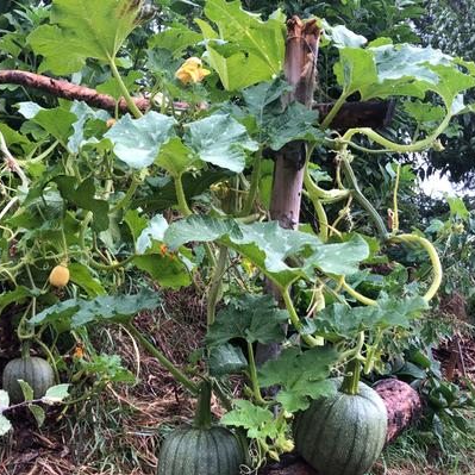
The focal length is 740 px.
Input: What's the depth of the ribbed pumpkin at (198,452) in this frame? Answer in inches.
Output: roughly 67.4 in
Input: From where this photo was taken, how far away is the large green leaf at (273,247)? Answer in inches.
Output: roughly 55.8 in
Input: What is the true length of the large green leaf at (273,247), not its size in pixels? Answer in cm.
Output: roughly 38.8 cm
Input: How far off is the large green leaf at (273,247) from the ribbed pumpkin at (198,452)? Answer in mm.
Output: roughly 557 mm
